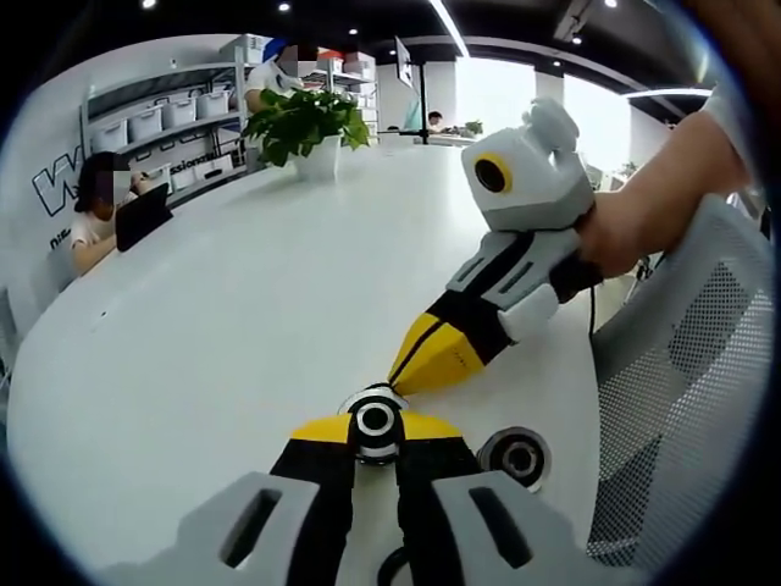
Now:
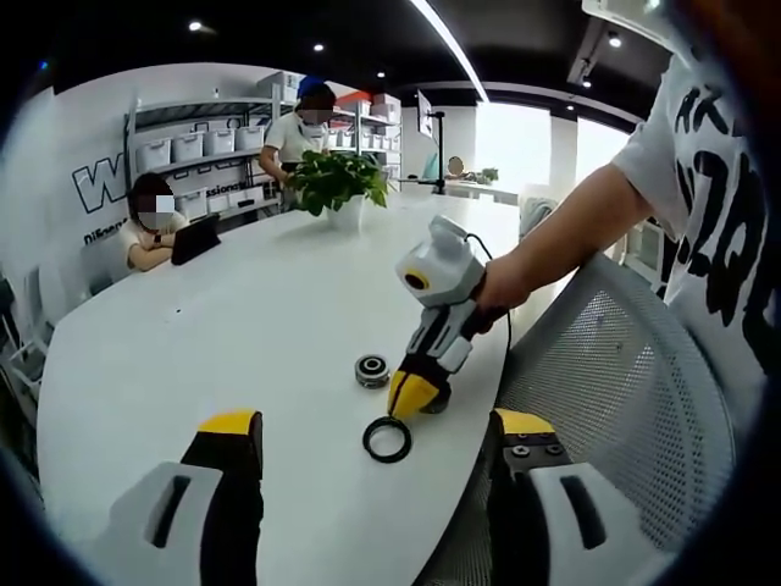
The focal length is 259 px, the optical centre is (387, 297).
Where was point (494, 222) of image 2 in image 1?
hidden
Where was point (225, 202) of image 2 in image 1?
[191, 176]
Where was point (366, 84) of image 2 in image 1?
[338, 43]
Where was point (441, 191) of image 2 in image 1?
[425, 141]
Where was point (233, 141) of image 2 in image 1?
[195, 109]
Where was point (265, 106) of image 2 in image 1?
[228, 72]
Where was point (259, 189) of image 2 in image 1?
[227, 158]
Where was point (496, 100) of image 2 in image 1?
[477, 55]
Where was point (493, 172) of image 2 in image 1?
[477, 126]
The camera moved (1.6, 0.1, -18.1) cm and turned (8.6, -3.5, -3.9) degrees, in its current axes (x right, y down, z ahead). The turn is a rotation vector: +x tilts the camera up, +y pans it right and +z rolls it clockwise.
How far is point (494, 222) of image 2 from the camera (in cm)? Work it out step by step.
Match in image 1: hidden, so can't triangulate
Depth by eye ≈ 106.1 cm
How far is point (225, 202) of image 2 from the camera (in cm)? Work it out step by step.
Match in image 1: (191, 176)
Lens distortion: too large to triangulate
Depth by eye ≈ 208.8 cm
